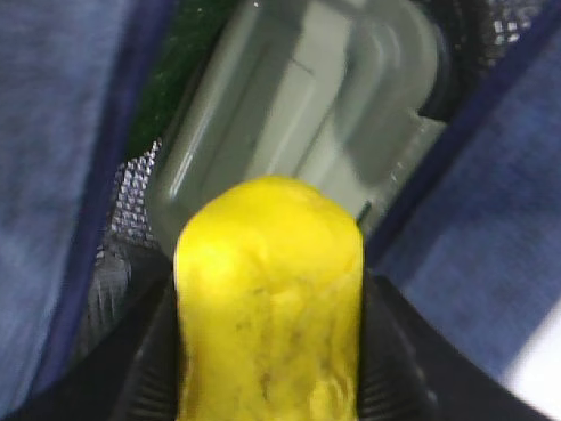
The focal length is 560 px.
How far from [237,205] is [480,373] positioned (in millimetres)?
53

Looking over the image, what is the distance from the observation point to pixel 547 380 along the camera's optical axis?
21.1cm

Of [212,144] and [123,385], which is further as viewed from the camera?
[212,144]

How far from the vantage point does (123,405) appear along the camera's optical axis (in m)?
0.07

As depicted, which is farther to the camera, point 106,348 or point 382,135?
point 382,135

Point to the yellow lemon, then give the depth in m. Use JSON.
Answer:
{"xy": [267, 330], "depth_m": 0.103}

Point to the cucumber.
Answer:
[180, 67]

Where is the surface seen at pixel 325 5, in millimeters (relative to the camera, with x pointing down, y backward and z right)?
(-68, -184, 15)

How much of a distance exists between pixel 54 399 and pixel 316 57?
0.14m

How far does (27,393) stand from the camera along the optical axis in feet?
0.58

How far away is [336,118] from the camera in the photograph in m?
0.18

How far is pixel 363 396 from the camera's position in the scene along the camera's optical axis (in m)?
0.11

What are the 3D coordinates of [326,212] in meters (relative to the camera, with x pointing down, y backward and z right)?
(0.000, -0.114, 0.009)

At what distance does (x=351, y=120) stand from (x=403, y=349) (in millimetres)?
107

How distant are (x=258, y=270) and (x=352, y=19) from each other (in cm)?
10.9

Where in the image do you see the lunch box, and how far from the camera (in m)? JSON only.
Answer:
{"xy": [305, 91], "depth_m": 0.190}

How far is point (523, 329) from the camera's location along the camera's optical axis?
0.14m

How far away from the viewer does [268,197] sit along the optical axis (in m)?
0.11

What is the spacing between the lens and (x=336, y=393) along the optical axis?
0.11 m

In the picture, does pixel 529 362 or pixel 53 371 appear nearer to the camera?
pixel 53 371
